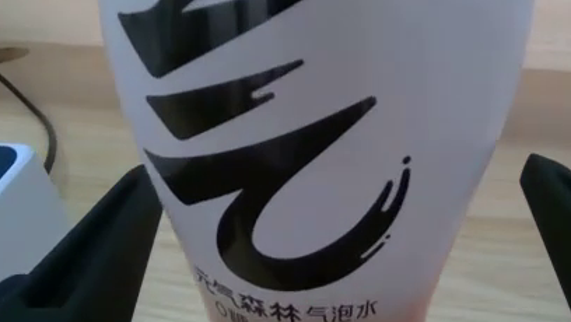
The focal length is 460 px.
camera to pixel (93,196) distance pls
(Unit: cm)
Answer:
about 29.5 centimeters
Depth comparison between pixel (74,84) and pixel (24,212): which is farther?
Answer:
pixel (74,84)
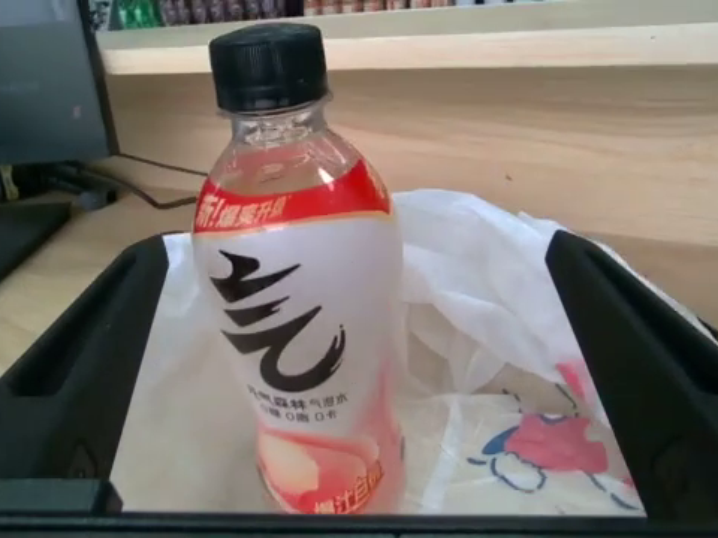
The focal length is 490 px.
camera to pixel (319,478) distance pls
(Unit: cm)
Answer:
about 17.9 centimeters
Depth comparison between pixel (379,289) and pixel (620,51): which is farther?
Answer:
pixel (620,51)
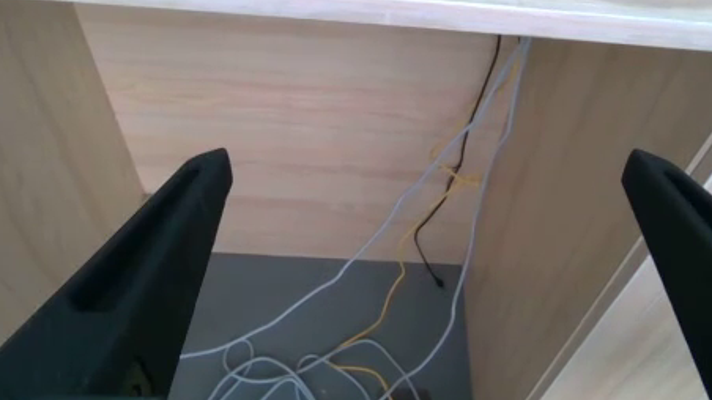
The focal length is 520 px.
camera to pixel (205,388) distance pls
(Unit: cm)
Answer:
about 116.9 centimeters
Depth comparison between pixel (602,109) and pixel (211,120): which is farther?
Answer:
pixel (211,120)
